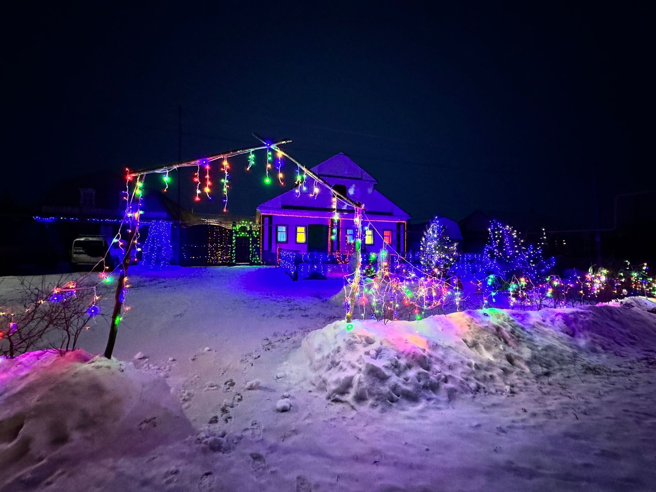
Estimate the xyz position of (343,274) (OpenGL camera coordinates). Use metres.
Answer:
(0.75, -1.36, -14.85)

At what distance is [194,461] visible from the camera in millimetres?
2758

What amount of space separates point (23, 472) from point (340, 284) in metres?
10.6

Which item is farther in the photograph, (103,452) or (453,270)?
(453,270)

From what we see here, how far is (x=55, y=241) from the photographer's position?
790 inches

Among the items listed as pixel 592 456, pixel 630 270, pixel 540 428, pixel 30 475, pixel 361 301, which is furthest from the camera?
pixel 630 270

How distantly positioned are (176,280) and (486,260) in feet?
49.5

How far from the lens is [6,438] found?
8.71 ft

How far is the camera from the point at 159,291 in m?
9.86

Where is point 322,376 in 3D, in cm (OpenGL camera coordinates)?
(-8, -189, -443)

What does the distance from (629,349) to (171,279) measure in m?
13.9

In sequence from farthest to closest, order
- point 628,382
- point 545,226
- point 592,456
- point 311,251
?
point 545,226 → point 311,251 → point 628,382 → point 592,456

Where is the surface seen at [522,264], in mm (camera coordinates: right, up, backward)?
(9881, -949, -15594)

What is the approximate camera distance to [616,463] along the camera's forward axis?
279 centimetres

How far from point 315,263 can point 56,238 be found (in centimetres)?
1827

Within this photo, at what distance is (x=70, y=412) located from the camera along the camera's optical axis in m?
2.90

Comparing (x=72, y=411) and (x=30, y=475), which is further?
(x=72, y=411)

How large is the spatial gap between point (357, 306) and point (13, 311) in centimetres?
829

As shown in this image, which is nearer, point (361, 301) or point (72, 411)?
point (72, 411)

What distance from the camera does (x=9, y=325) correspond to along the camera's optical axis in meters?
4.08

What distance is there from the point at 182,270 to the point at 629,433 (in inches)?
642

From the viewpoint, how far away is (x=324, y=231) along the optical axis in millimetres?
22234

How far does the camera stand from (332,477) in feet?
8.59
